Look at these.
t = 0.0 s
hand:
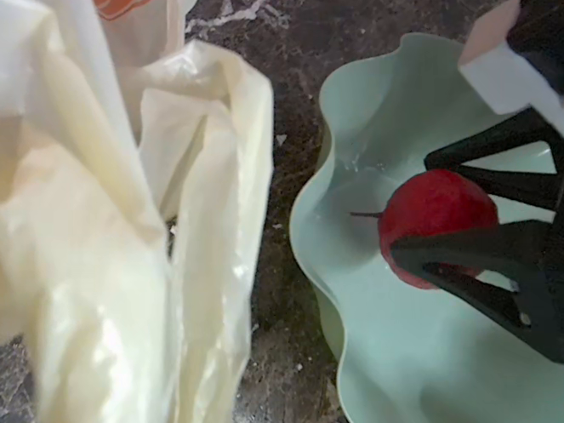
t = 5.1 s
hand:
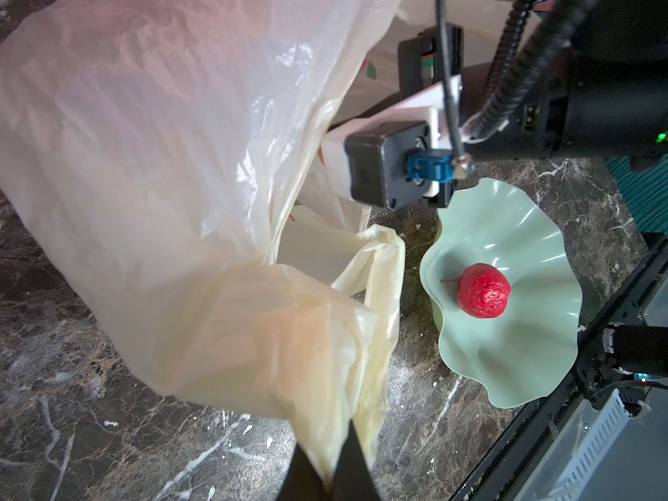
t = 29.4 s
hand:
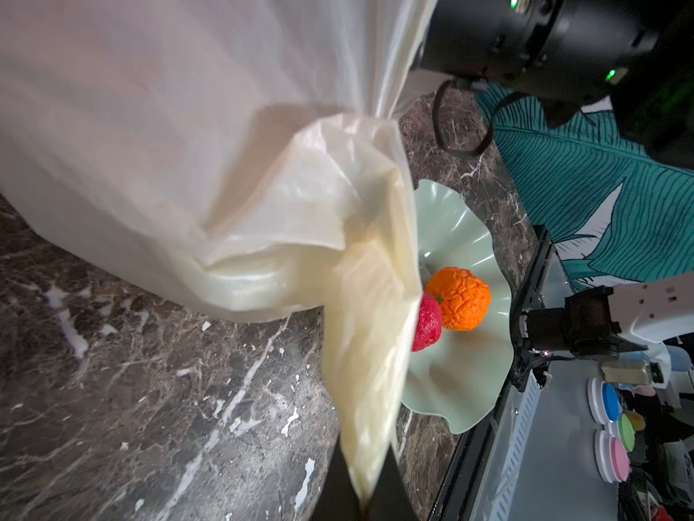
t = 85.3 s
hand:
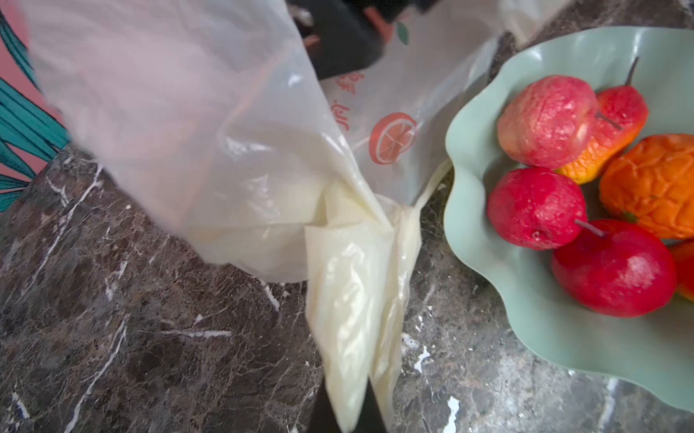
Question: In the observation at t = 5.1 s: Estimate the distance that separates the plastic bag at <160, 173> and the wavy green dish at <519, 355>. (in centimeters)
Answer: 39.3

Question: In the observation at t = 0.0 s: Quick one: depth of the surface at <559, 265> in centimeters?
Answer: 24.8

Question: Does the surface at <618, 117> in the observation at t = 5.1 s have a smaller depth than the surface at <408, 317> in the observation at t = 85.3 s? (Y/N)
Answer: Y

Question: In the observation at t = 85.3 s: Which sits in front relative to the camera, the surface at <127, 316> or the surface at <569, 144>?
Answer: surface at <569, 144>

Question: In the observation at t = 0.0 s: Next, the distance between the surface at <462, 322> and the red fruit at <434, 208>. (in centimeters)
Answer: 12.5

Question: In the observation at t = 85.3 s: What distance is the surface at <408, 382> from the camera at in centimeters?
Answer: 22.2

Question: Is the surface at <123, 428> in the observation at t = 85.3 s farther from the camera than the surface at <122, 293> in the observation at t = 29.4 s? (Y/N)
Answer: Y

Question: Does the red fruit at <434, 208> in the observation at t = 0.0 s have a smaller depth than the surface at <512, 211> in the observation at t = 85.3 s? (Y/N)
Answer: N

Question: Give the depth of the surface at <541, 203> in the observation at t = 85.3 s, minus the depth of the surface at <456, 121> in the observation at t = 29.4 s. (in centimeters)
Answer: -32.6

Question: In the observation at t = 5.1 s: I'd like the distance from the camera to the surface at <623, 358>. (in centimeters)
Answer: 41.2

